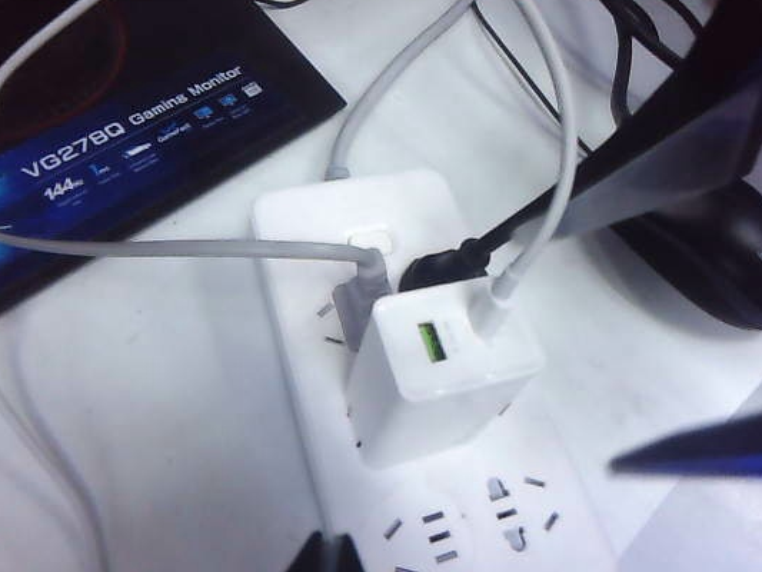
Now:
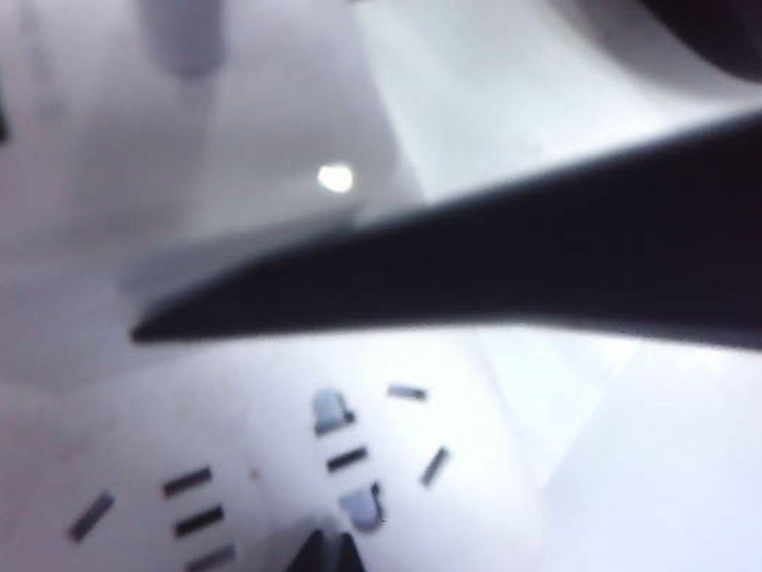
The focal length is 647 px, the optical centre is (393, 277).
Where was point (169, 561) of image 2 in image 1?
[427, 554]
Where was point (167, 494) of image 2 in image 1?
[424, 522]
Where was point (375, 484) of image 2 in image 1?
[521, 528]
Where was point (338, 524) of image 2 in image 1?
[503, 546]
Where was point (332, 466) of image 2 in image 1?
[499, 517]
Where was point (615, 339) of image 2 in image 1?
[657, 484]
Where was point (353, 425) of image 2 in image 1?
[508, 497]
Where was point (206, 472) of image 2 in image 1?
[441, 513]
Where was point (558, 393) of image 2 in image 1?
[621, 513]
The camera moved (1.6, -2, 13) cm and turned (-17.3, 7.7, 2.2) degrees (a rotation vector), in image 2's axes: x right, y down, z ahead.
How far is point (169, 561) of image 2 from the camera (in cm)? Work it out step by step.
In image 1: (427, 554)
Lens distortion: small
Without the rotation = (427, 554) rotated by (17.3, -7.7, -2.2) degrees = (346, 344)
Parallax in y = 344 - 561 = -217 px
Pixels from centre = 344 - 277 = 67 px
Depth = (focal length * move down - pixels from centre * move ahead) / parallax = (647 * (-2) - 67 * 13) / (-217) = (-1294 - 871) / (-217) = -2165 / (-217) = 10.0 cm
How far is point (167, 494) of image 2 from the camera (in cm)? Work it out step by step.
In image 1: (424, 522)
Lens distortion: small
Without the rotation = (424, 522) rotated by (17.3, -7.7, -2.2) degrees = (342, 316)
Parallax in y = 316 - 494 = -178 px
Pixels from centre = 316 - 277 = 39 px
Depth = (focal length * move down - pixels from centre * move ahead) / parallax = (647 * (-2) - 39 * 13) / (-178) = (-1294 - 507) / (-178) = -1801 / (-178) = 10.1 cm
